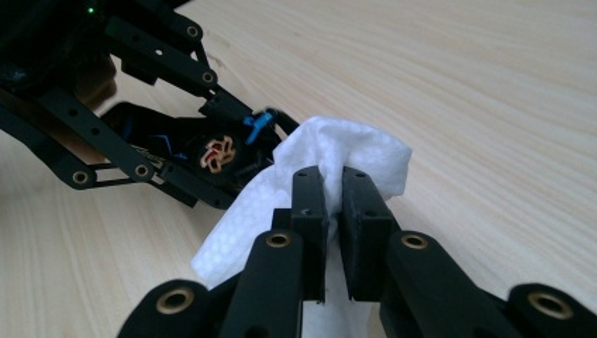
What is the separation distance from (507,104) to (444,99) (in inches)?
1.54

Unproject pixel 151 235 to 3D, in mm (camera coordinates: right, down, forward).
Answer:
(-97, 44, 201)

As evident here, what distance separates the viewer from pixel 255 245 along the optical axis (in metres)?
0.07

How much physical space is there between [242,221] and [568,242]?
0.507 ft

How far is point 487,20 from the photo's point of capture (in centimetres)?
26.3

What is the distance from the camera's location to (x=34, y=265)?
20.6 cm

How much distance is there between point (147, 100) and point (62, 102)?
7.81 inches

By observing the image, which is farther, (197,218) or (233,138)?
(197,218)

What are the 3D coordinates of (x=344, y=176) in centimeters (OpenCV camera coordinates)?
(1.4, 0.2, 9.5)

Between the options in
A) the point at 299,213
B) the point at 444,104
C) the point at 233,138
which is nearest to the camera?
the point at 299,213

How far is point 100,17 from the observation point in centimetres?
12.5

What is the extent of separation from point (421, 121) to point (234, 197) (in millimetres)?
139

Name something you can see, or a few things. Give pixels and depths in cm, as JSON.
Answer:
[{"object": "crumpled white wipe", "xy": [352, 149], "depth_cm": 10.8}]

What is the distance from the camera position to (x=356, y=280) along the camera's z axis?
0.248 feet

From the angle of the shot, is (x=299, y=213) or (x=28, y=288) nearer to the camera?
(x=299, y=213)

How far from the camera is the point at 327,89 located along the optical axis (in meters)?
0.25

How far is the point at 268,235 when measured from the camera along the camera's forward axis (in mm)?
70

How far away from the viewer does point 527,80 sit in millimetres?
211
